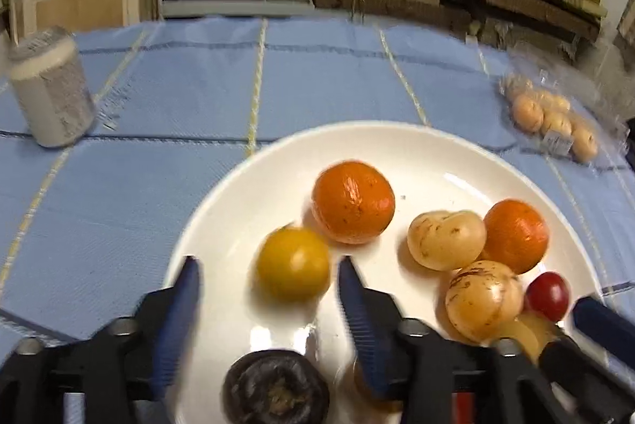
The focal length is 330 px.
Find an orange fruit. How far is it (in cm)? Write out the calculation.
Location: (353, 198)
Edge pixels: (331, 167), (374, 238)
Size in the image = √((374 − 331)² + (238 − 167)²) = 83 px
True size ≈ 4.4 cm
Distance from the camera = focal length × true size / size in the image = 330 × 4.4 / 83 = 17.5 cm
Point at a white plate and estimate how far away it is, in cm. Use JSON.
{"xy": [433, 169], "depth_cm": 21.5}
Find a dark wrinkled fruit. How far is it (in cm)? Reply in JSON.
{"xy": [275, 395], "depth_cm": 10.7}
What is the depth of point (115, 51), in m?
0.359
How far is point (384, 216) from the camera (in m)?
0.167
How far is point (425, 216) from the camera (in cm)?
16.4
